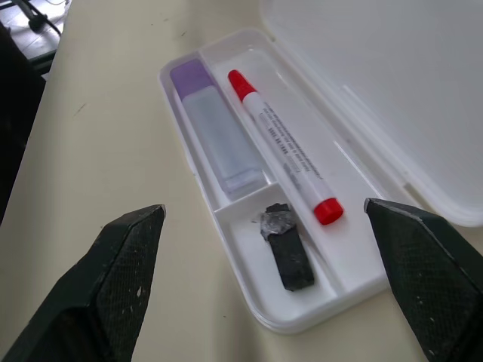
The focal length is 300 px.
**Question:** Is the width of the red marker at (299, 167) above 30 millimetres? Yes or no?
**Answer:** no

